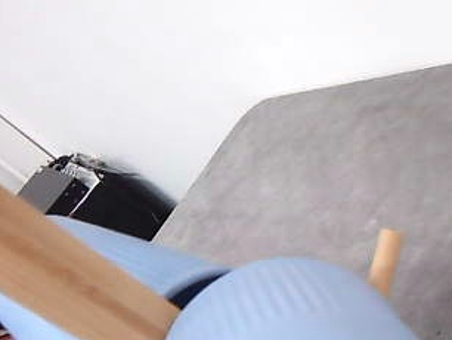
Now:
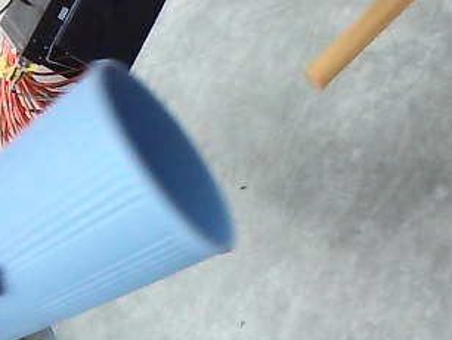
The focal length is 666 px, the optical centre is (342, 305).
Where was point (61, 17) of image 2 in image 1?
hidden
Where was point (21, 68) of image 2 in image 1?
out of view
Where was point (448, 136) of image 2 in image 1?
out of view
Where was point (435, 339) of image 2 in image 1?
out of view
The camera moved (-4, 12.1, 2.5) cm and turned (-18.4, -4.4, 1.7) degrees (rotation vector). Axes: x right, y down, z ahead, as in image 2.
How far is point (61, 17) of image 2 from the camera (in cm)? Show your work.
Match in image 1: hidden, so can't triangulate
Estimated depth ≈ 151.6 cm
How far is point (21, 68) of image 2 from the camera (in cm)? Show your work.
Match in image 1: out of view, so can't triangulate
Estimated depth ≈ 155.8 cm
